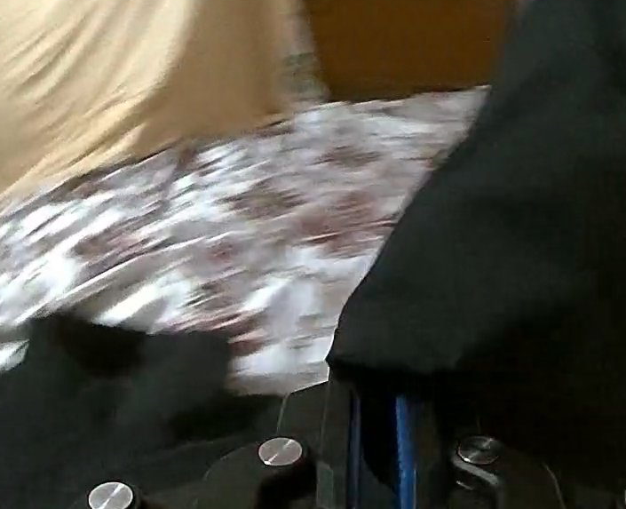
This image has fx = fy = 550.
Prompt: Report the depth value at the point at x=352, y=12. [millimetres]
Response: 1447

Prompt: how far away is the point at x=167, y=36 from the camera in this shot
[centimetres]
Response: 117

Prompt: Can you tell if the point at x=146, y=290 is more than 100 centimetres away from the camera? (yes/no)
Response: no

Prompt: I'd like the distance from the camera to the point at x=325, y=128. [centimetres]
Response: 135

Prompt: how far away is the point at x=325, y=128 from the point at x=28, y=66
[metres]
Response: 0.75

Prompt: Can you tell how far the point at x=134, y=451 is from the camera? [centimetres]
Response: 39

